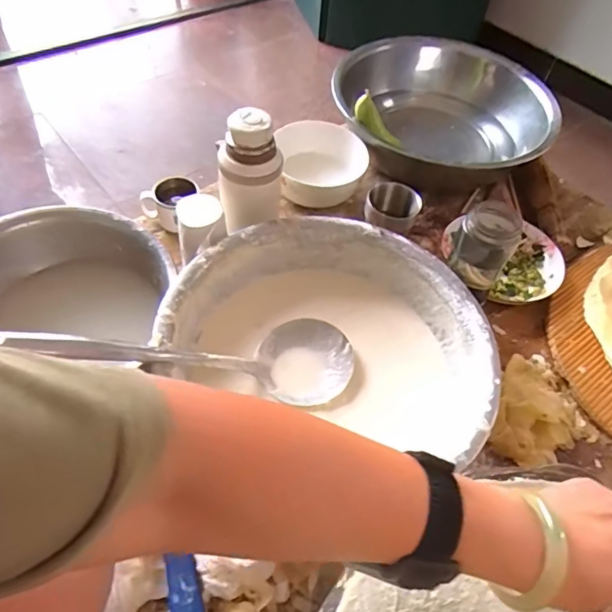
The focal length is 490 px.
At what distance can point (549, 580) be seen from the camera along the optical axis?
0.277 metres

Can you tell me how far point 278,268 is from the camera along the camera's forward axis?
647 mm

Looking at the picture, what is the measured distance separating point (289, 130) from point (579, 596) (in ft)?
2.278

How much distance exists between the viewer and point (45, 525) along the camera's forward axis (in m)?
0.179

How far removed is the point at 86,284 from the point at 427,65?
2.257 ft

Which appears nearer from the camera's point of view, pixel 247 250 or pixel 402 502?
pixel 402 502

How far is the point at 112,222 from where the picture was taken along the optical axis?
61.0cm

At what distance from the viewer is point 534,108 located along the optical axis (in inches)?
32.80

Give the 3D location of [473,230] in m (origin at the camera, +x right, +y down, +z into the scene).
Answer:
(0.190, -0.086, 0.552)

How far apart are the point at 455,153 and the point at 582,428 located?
549 mm

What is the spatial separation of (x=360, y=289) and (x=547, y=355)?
10.47 inches

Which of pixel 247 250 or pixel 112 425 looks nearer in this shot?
pixel 112 425

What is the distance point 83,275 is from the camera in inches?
26.00

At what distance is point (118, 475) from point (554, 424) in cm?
51.7

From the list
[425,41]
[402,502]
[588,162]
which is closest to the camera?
[402,502]

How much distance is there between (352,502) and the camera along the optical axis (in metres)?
0.241

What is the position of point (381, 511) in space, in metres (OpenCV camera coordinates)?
(0.038, 0.104, 0.245)

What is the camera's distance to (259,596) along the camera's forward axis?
1.465 ft

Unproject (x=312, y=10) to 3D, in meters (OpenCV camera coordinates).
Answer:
(0.028, -1.257, 2.068)

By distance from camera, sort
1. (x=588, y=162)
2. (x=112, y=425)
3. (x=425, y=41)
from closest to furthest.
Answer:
(x=112, y=425)
(x=425, y=41)
(x=588, y=162)

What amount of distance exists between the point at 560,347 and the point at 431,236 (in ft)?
0.830

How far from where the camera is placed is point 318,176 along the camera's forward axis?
860 millimetres

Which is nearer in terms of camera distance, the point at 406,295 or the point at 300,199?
the point at 406,295
